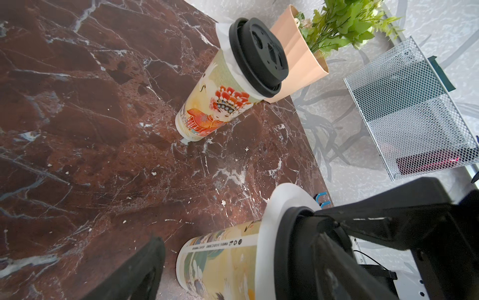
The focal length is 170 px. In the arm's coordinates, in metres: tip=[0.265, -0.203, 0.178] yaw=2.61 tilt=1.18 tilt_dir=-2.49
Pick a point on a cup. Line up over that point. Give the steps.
Cup: pixel (243, 76)
Where the gripper would land: (143, 254)
Error right in the picture ≈ 0.009 m
Error up in the picture ≈ 0.150 m
Picture right, in the arm's axes = (cos(yaw), sin(yaw)) = (cos(2.61), sin(2.61)) = (-0.862, 0.507)
Picture up, in the arm's axes = (-sin(yaw), cos(yaw)) = (-0.507, -0.862)
Move = error right × picture right + error up × picture up = 0.009 × (-0.862, 0.507) + 0.150 × (-0.507, -0.862) = (-0.084, -0.125) m
Goal = tip + move = (0.265, -0.203) + (-0.084, -0.125) = (0.181, -0.328) m
Length of the move = √((-0.084)² + (-0.125)²) = 0.151 m
Lined up to begin with (within 0.02 m)? 0.151 ≥ 0.02, so no
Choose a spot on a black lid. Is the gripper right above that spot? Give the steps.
Black lid: pixel (257, 48)
Where the gripper would land: (143, 254)
Error right in the picture ≈ 0.004 m
Error up in the picture ≈ 0.163 m
Picture right, in the arm's axes = (cos(yaw), sin(yaw)) = (cos(2.61), sin(2.61)) = (-0.862, 0.507)
Picture up, in the arm's axes = (-sin(yaw), cos(yaw)) = (-0.507, -0.862)
Move = error right × picture right + error up × picture up = 0.004 × (-0.862, 0.507) + 0.163 × (-0.507, -0.862) = (-0.086, -0.138) m
Goal = tip + move = (0.265, -0.203) + (-0.086, -0.138) = (0.179, -0.341) m
Length of the move = √((-0.086)² + (-0.138)²) = 0.163 m
Lined up (within 0.02 m)? 0.163 ≥ 0.02, so no
